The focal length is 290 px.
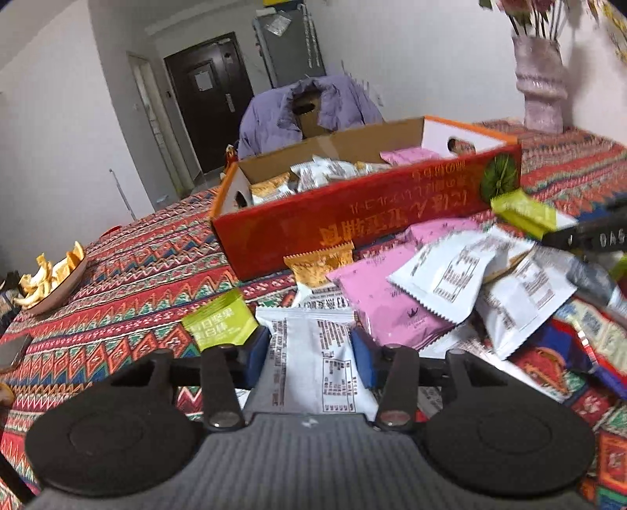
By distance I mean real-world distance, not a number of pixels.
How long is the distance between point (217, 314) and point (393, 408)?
0.172 metres

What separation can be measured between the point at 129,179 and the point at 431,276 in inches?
110.36

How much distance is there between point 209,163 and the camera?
171.02 inches

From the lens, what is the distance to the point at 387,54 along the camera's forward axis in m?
1.278

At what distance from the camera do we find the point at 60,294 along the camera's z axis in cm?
33.9

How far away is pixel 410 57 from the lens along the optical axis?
1101mm

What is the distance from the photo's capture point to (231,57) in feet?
11.634

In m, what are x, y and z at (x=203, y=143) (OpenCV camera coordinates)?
(-1.699, -1.871, 4.161)

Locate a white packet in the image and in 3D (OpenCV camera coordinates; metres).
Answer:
(313,365), at (0.001, 0.046, 0.125)

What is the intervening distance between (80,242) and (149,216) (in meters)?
2.717

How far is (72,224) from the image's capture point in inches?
88.39

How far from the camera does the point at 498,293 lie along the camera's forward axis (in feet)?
0.437

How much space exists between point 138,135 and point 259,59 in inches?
95.33

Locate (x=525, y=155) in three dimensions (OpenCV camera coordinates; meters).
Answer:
(0.357, -0.176, 0.369)

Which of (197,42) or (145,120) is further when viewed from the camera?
(197,42)

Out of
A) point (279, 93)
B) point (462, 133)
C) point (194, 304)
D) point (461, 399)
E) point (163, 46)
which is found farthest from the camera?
point (163, 46)

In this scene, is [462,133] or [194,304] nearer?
[194,304]

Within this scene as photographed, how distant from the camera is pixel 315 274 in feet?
0.760
